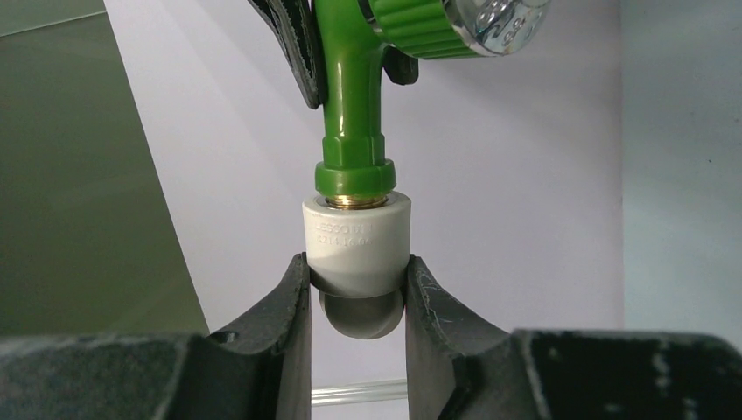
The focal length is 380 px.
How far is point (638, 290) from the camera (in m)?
0.724
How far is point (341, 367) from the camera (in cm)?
87.0
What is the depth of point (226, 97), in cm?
73.7
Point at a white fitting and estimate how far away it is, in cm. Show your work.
Position in the image: (356, 240)
Edge pixels: (306, 249), (409, 243)
Apparent size = √((409 − 306)² + (249 − 243)²) = 103 px
Actual size ≈ 3.4 cm
Distance = focal length × actual size ÷ apparent size = 380 × 3.4 ÷ 103 = 12.5 cm
